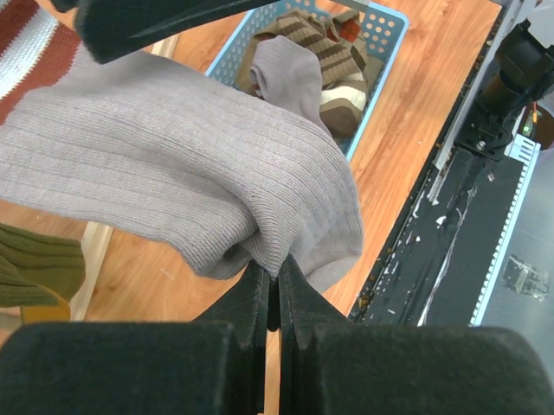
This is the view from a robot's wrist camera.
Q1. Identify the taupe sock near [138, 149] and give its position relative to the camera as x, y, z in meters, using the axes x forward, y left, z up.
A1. [0.118, 0.044, 0.020]

